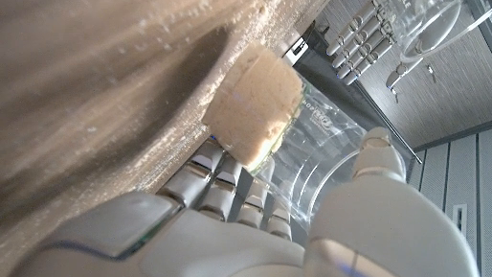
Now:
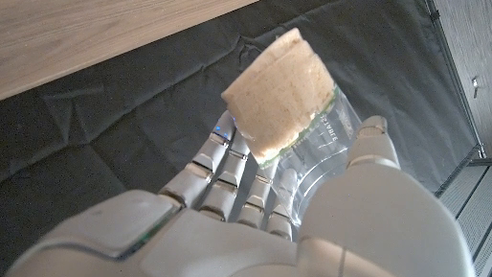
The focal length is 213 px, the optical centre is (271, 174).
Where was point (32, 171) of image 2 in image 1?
out of view
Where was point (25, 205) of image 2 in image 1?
out of view
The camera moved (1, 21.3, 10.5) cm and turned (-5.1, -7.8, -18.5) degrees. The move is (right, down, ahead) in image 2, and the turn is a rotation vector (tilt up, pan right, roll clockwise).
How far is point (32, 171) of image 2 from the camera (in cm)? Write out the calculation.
Match in image 1: out of view, so can't triangulate
Depth by eye ≈ 38.8 cm
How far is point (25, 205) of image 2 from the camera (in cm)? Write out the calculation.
Match in image 1: out of view, so can't triangulate
Depth by eye ≈ 38.6 cm
